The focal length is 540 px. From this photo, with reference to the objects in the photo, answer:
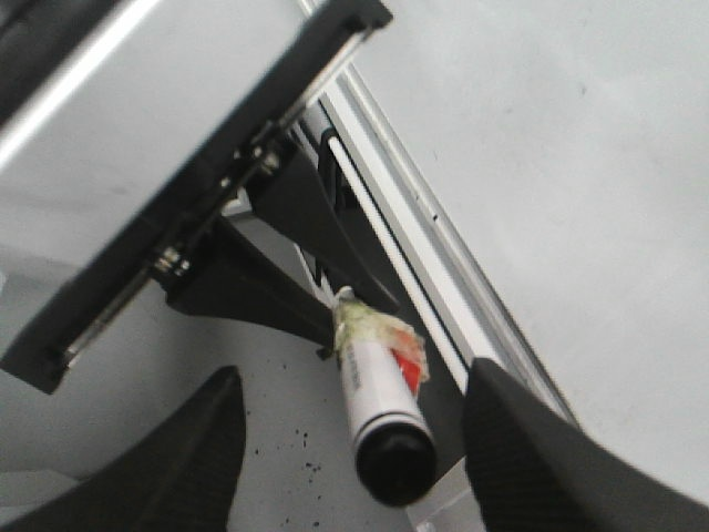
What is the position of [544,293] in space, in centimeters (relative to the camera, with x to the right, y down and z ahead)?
(8.8, 1.8, 25.7)

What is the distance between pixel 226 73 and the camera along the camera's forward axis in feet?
0.272

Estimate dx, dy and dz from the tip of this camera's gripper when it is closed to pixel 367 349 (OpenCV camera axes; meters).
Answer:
(0.001, -0.009, 0.016)

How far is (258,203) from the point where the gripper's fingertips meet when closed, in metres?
0.079

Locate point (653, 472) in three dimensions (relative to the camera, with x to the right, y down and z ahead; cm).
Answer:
(12.0, 8.9, 22.3)

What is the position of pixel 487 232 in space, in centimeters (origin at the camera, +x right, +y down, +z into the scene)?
(6.9, -1.2, 28.9)

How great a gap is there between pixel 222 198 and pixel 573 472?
125mm

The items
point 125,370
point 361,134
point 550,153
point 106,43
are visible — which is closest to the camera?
point 106,43

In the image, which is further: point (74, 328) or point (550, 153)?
point (550, 153)

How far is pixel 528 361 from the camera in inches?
11.16

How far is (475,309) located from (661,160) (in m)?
0.180

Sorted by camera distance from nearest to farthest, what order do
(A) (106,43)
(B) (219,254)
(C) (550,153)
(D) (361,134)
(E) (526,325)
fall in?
(A) (106,43)
(B) (219,254)
(C) (550,153)
(E) (526,325)
(D) (361,134)

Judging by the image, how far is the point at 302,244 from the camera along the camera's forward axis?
0.583ft

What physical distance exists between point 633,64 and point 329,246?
4.51 inches

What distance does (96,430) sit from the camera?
1091 mm

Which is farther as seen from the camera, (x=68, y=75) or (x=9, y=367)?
(x=9, y=367)

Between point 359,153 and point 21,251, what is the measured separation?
1.159 feet

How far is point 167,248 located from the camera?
16.4 centimetres

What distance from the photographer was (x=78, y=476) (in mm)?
1035

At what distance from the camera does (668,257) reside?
0.186 metres

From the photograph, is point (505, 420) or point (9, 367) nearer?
point (505, 420)

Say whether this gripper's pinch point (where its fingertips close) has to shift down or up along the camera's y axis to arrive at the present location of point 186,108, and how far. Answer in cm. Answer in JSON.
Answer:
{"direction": "up", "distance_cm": 5.4}

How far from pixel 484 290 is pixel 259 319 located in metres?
0.161

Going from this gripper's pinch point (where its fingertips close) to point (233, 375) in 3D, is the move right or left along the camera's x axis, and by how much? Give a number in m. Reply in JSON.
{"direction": "left", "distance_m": 0.025}

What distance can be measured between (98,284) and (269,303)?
5.1 cm

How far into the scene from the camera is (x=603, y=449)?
0.078 metres

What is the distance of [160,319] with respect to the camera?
4.048ft
